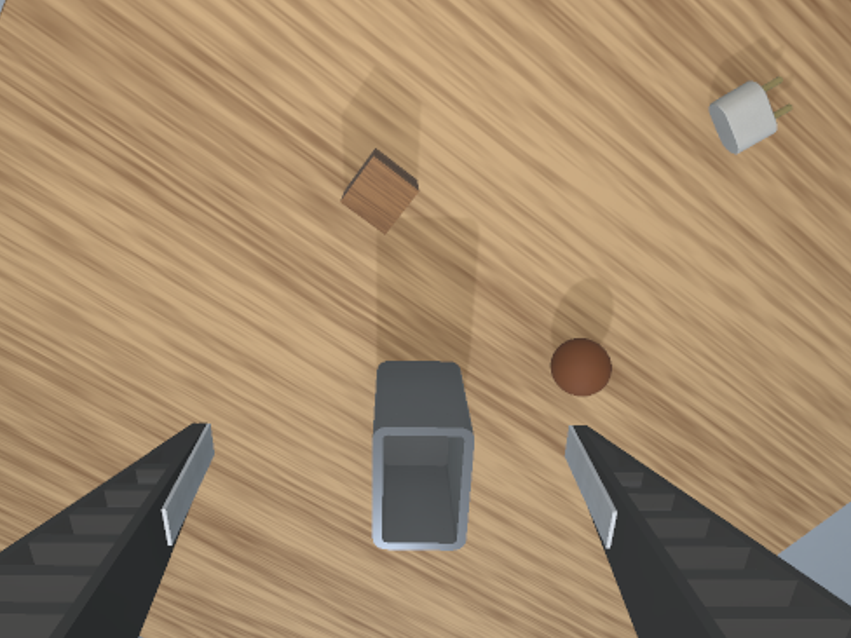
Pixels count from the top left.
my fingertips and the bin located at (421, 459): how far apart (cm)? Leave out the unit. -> 37
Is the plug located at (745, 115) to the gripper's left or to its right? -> right
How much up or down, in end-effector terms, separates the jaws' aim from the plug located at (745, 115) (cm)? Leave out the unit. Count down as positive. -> -5
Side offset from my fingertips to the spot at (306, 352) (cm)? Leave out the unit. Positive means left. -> 7
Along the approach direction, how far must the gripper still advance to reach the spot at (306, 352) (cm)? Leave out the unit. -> 29
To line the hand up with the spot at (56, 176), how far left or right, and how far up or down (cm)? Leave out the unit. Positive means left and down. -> [23, -1]
